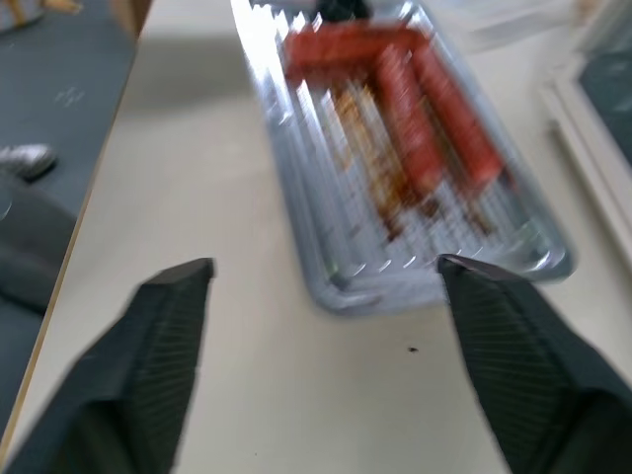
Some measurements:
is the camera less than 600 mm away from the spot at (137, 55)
Yes
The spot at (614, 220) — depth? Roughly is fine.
221 mm
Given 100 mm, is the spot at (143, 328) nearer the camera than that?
Yes
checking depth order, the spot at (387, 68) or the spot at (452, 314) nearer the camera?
The spot at (452, 314)
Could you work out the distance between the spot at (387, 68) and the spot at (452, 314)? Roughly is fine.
233 mm
